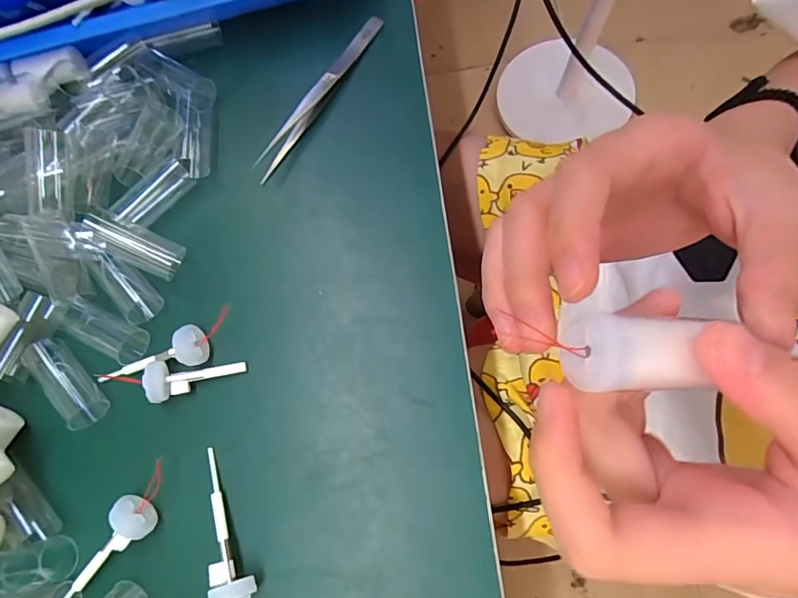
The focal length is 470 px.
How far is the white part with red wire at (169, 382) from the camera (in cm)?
24.0
